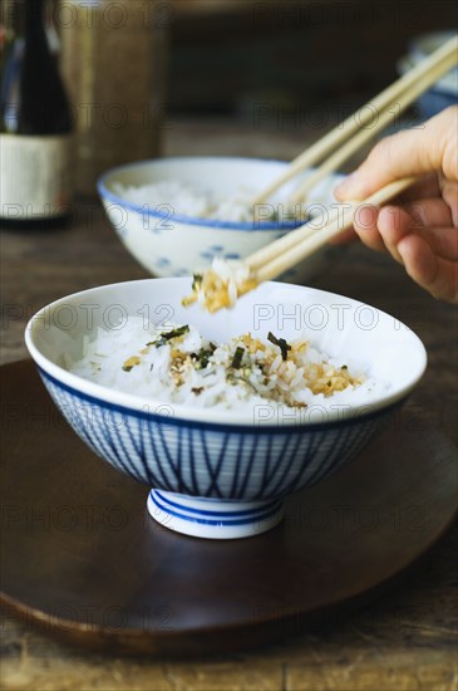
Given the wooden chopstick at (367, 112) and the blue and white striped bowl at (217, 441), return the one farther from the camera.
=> The wooden chopstick
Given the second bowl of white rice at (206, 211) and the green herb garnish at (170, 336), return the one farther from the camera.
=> The second bowl of white rice
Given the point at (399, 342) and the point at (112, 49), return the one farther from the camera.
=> The point at (112, 49)
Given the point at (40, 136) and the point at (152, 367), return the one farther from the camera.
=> The point at (40, 136)
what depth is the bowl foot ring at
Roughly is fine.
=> 0.47 meters
